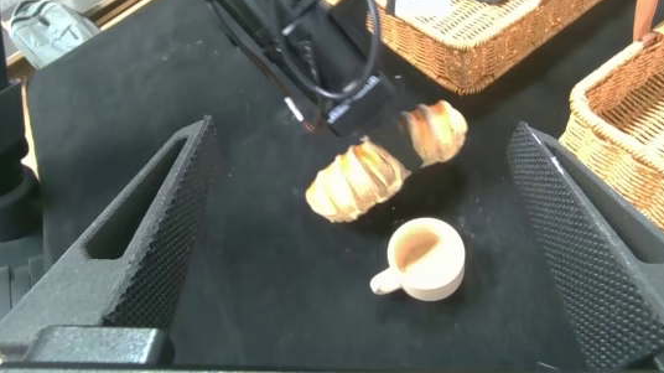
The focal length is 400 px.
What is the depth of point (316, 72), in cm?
28.3
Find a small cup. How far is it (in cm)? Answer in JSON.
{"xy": [428, 244], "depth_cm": 32.6}
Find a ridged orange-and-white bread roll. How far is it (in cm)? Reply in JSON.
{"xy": [364, 176], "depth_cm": 31.1}
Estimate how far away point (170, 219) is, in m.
0.090
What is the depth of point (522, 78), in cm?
40.9
